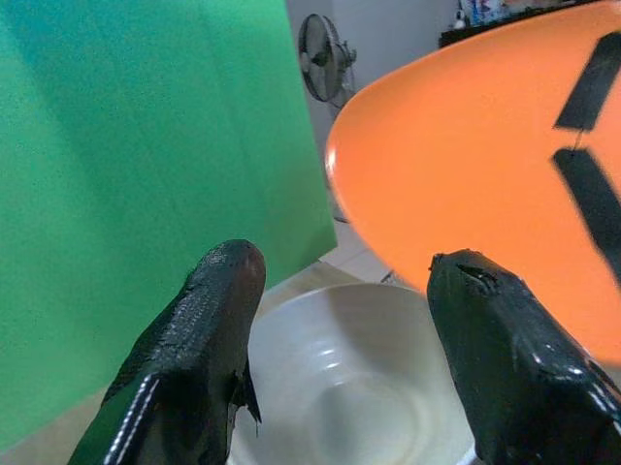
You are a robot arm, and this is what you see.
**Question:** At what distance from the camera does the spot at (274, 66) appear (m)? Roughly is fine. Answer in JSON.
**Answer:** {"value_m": 0.38}

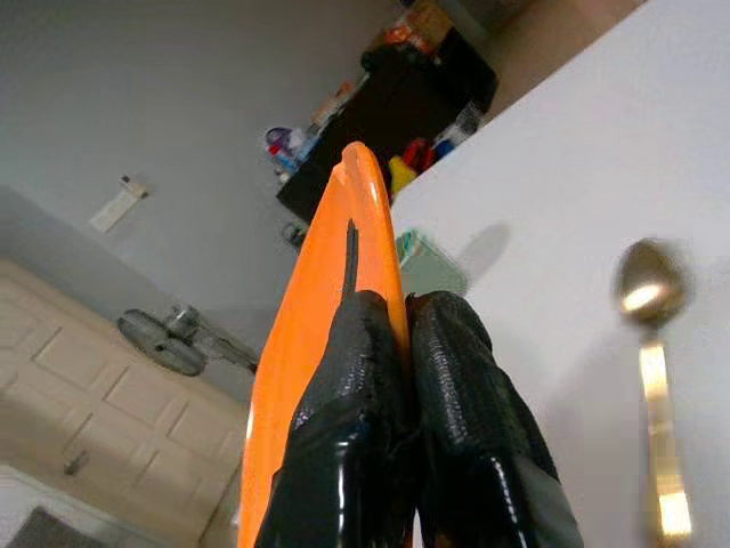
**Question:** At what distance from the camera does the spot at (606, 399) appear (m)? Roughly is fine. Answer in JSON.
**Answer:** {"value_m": 0.27}

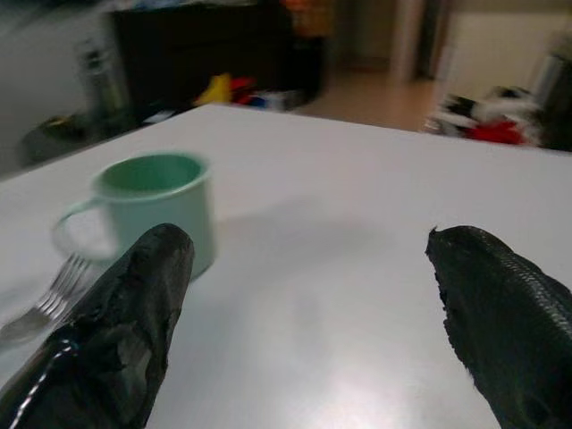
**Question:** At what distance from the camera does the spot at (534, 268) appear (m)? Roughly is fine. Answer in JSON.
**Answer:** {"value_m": 0.07}

